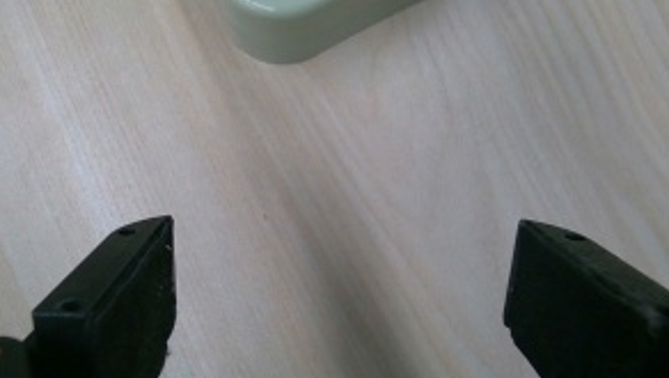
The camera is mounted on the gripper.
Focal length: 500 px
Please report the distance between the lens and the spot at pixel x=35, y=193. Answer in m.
About 0.16 metres.
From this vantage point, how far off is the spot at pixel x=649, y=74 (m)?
About 0.17 metres.
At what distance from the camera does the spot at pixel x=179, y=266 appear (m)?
About 0.16 metres.
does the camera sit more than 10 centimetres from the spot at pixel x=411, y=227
Yep.
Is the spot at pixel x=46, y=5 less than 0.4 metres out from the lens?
Yep.
